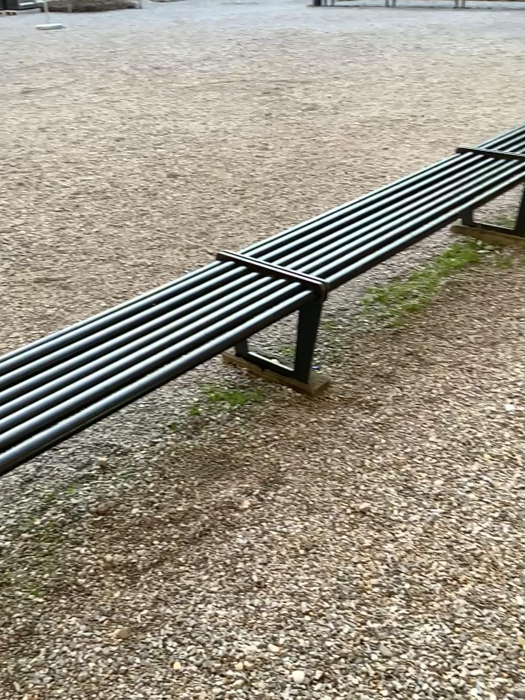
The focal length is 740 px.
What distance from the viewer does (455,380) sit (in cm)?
297

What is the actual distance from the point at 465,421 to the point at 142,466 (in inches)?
46.4

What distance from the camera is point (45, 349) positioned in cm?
236

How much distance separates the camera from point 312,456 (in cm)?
257

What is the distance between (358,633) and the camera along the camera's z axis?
1.90 metres

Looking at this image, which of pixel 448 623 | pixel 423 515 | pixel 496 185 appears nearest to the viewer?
pixel 448 623

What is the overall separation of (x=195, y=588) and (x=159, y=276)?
234 cm

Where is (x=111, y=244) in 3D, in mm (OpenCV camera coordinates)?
(-911, -635, 4410)

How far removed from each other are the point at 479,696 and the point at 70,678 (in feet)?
3.21

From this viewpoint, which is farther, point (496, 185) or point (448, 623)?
point (496, 185)

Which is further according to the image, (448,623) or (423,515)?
(423,515)

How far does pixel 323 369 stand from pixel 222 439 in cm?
61

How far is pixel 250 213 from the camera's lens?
475cm

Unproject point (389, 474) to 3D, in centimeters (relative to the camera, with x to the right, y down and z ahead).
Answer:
(42, 41, 247)

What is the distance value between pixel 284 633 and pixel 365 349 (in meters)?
1.58

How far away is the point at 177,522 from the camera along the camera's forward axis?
2.29 m

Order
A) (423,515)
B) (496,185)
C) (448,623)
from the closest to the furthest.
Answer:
1. (448,623)
2. (423,515)
3. (496,185)

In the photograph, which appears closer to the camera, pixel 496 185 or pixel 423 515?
pixel 423 515

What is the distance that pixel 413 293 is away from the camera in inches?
146

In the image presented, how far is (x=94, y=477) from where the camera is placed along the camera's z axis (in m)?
2.48

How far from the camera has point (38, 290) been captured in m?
3.93

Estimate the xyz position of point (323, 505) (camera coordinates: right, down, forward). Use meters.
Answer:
(0.19, 0.49, 2.34)

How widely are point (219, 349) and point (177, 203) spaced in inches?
106
